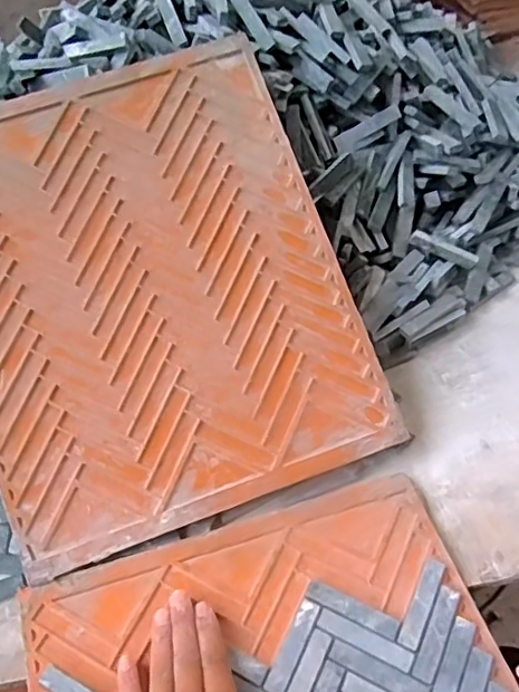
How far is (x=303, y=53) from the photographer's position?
1.835ft

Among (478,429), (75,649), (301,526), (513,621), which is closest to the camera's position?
(75,649)

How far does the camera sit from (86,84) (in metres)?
0.495

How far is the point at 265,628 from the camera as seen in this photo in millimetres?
414

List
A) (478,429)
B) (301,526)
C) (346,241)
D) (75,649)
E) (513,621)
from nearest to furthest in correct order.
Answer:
(75,649) → (301,526) → (478,429) → (346,241) → (513,621)

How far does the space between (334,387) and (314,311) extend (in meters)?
0.061

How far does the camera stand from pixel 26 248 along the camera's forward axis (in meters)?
0.466

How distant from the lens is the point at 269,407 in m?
0.469

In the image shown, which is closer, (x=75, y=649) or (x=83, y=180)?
(x=75, y=649)

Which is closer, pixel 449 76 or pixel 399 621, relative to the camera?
pixel 399 621

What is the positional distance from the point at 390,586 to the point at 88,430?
0.789ft

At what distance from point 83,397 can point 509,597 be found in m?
0.699

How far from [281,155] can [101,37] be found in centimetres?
18.4

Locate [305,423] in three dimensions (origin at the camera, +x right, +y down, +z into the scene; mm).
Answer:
(34, 59, 470)

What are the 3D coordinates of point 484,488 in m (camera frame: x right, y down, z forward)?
(0.169, 0.107, 0.473)

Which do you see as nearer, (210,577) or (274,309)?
(210,577)

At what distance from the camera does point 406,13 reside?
0.627 meters

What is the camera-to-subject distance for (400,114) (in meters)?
0.576

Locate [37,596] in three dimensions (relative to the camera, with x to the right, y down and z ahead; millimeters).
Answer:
(-157, 177, 421)

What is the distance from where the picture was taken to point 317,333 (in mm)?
483

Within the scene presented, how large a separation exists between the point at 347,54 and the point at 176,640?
0.495 m

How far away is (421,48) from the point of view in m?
0.623

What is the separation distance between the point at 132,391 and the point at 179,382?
36 mm
